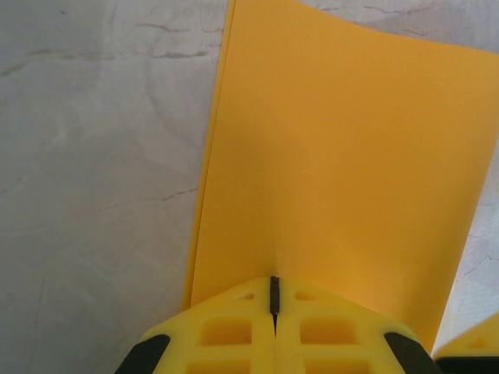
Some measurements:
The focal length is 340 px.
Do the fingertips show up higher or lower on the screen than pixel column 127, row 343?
Higher.
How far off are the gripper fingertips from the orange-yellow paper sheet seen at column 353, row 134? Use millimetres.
49 millimetres.
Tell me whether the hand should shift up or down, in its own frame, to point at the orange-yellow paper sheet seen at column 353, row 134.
Up.
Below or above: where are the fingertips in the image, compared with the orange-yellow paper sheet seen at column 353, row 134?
Below.
